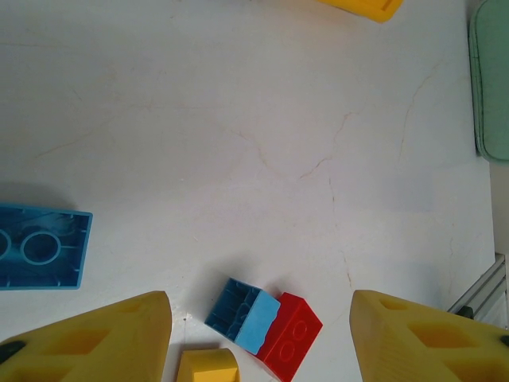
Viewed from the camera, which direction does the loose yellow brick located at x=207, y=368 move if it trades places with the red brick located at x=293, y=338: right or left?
Right

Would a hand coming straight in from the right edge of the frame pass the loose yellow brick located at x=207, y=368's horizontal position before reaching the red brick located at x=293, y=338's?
No

